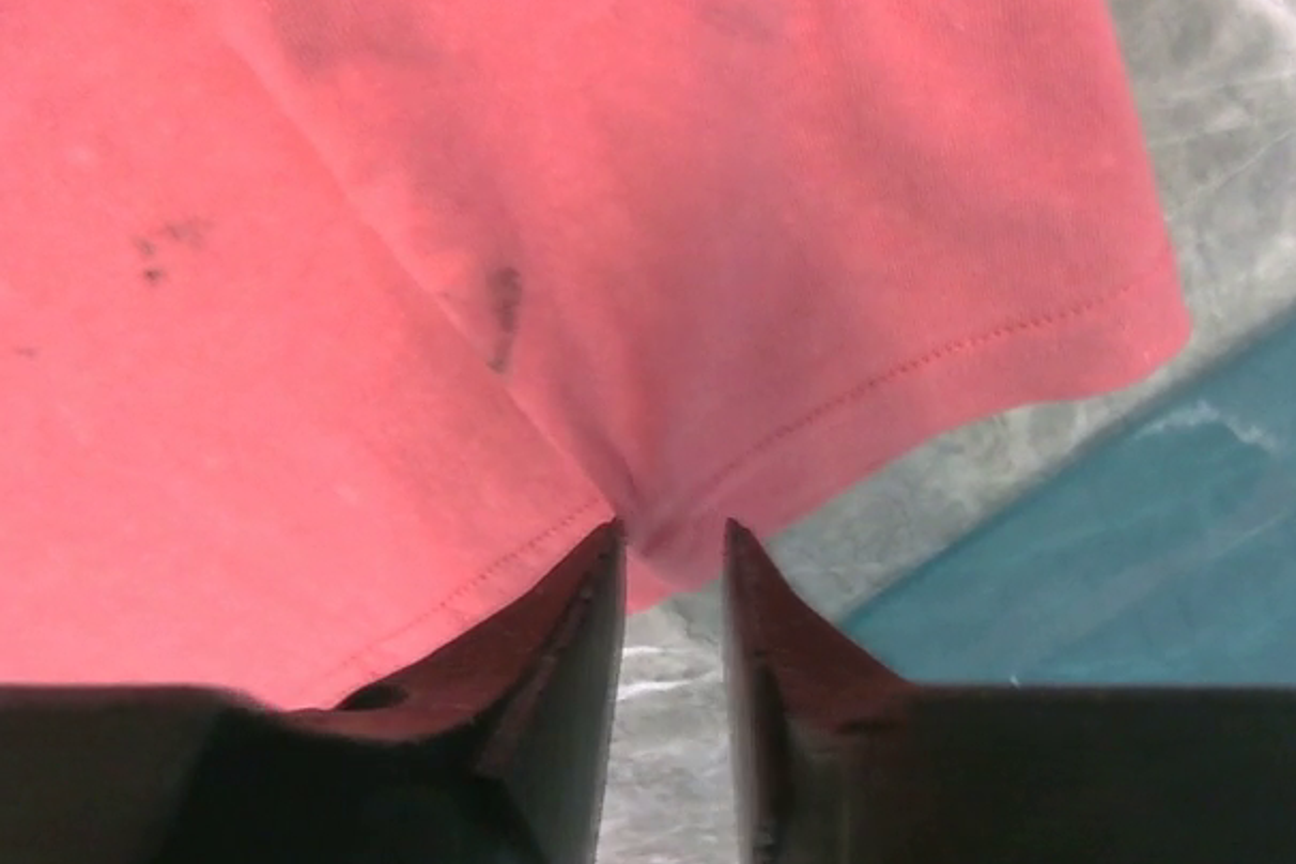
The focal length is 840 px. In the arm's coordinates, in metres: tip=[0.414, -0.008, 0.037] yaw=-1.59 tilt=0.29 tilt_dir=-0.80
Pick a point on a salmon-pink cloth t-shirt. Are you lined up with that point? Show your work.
Salmon-pink cloth t-shirt: pixel (430, 251)
Spot straight below the gripper: (655, 474)
Gap right in the image ≈ -0.033 m
Gap up in the image ≈ 0.050 m
Image right, in the arm's axes = (cos(yaw), sin(yaw)) = (cos(-1.59), sin(-1.59)) = (-0.019, -1.000)
Image up, in the arm's axes = (-sin(yaw), cos(yaw)) = (1.000, -0.019)
Move = gap right · image right + gap up · image up = -0.033 · (-0.019, -1.000) + 0.050 · (1.000, -0.019) = (0.051, 0.032) m
Goal = tip + move = (0.414, -0.008) + (0.051, 0.032) = (0.465, 0.024) m
Distance to move = √(0.051² + 0.032²) = 0.060 m
Lined up (within 0.02 m)? 0.060 ≥ 0.02, so no
